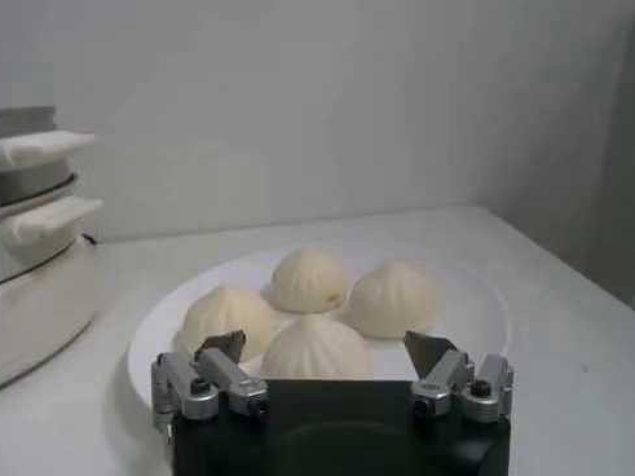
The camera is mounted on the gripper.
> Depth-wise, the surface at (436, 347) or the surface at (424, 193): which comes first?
The surface at (436, 347)
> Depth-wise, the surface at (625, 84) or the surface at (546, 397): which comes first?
The surface at (546, 397)
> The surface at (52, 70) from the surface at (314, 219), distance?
45.2 cm
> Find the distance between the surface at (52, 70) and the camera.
60.8 cm
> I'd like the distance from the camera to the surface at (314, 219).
70.5 cm
